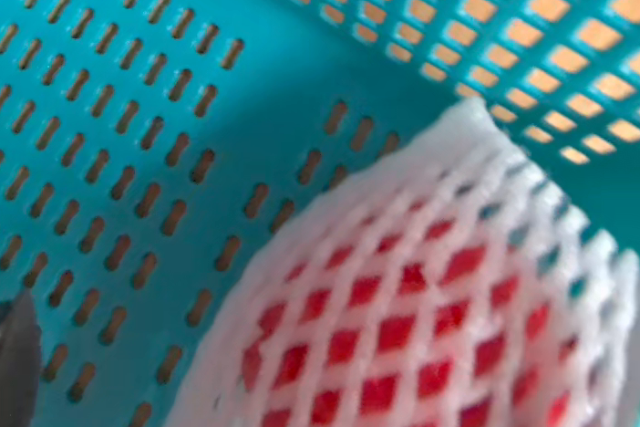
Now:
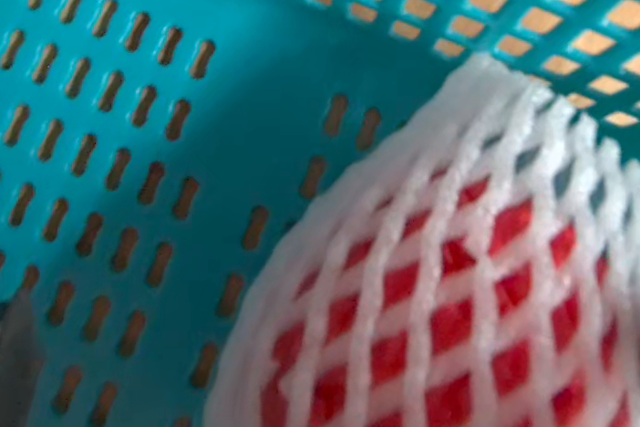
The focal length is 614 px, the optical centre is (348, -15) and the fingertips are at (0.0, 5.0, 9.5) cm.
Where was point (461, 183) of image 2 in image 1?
[432, 219]
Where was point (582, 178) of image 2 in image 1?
[536, 241]
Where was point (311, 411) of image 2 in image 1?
[278, 372]
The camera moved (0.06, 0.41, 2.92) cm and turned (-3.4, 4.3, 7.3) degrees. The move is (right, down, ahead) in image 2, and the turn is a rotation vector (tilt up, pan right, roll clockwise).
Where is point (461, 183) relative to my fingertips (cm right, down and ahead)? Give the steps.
Same point in image 1: (432, 219)
Lens distortion: small, but non-square pixels can throw off triangulation
Estimated depth ≈ 10.1 cm
Right of the camera ≈ 1.9 cm
Down from the camera ≈ 3.1 cm
Offset = (right, down, depth) - fingertips = (1.9, 3.1, 10.1) - (0.0, 5.0, 9.5) = (1.9, -1.9, 0.6) cm
Between the fingers? maybe
